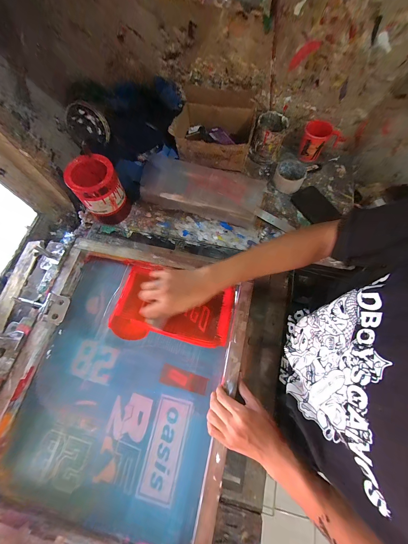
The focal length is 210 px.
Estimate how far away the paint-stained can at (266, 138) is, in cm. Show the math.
Opposite edges: (276, 111), (257, 163)
Actual span ≈ 16.8 cm
Span in the image = √((276 - 257)² + (163 - 111)²) = 55 px
Distance = focal length · actual span / span in the image = 210 · 16.8 / 55 = 64.1 cm
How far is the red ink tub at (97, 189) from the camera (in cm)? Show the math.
Opposite edges: (75, 158), (126, 218)
Actual span ≈ 20.1 cm
Span in the image = √((126 - 75)² + (218 - 158)²) = 79 px
Distance = focal length · actual span / span in the image = 210 · 20.1 / 79 = 53.4 cm
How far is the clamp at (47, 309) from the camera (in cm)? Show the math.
Opposite edges: (14, 298), (64, 318)
Actual span ≈ 12.1 cm
Span in the image = √((64 - 14)² + (318 - 298)²) = 54 px
Distance = focal length · actual span / span in the image = 210 · 12.1 / 54 = 47.1 cm
